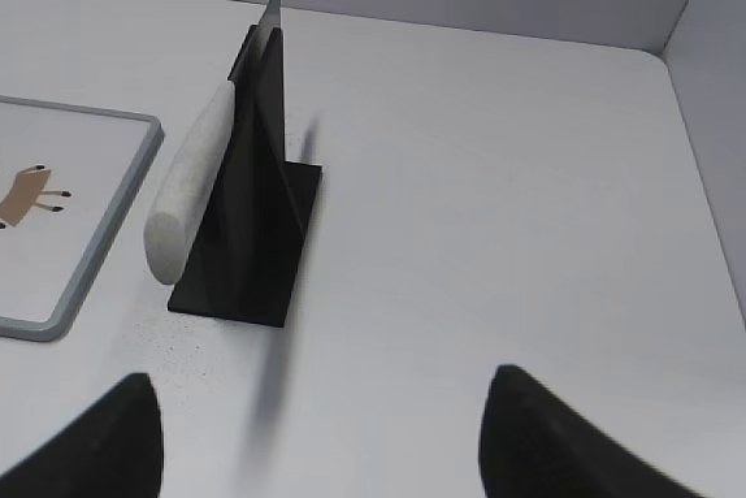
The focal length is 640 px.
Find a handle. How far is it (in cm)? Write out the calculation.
Pixel: (178, 208)
Endpoints: (168, 172), (212, 188)
Size in pixels = sqrt((212 - 168)^2 + (188 - 172)^2) = 47 px
Actual size ≈ 2.2 cm
Depth = focal length * actual size / size in pixels = 640 * 2.2 / 47 = 30.0 cm
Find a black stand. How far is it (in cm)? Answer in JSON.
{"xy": [242, 267], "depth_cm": 39.8}
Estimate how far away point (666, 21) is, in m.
0.607
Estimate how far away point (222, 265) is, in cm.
37.2
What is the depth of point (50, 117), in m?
0.520
